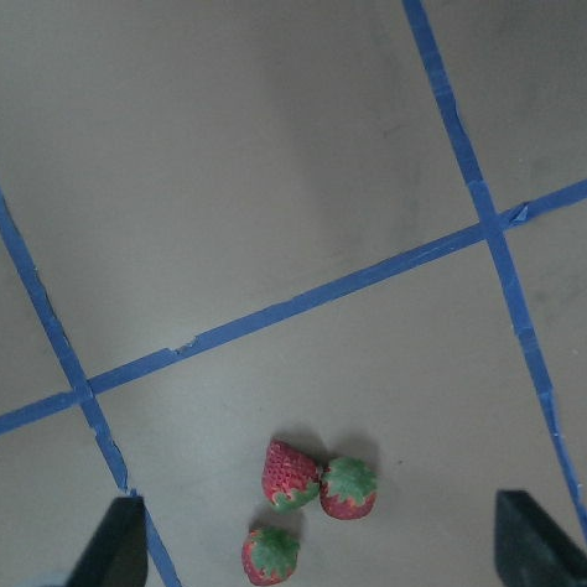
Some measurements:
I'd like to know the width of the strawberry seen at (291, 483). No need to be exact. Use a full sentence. The physical width of the strawberry seen at (291, 483) comes out to 29 mm.
